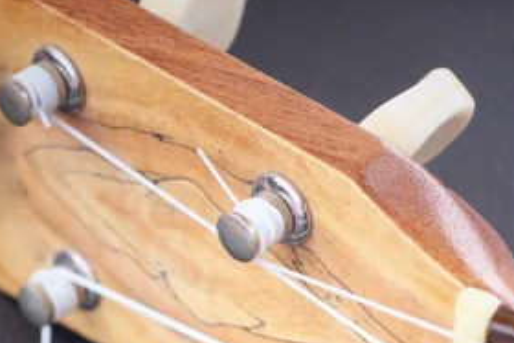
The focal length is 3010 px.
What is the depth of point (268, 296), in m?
0.476
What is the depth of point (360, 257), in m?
0.455
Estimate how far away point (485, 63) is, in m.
0.582
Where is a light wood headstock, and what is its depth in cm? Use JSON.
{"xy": [167, 246], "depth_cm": 48.9}
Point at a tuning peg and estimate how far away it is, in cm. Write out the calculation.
Location: (424, 116)
Endpoints: (379, 136), (469, 94)
Size in the image = sqrt((469 - 379)^2 + (136 - 94)^2) = 99 px
Real size: about 1.6 cm
Depth = focal length * real size / size in the image = 3010 * 1.6 / 99 = 48.6 cm
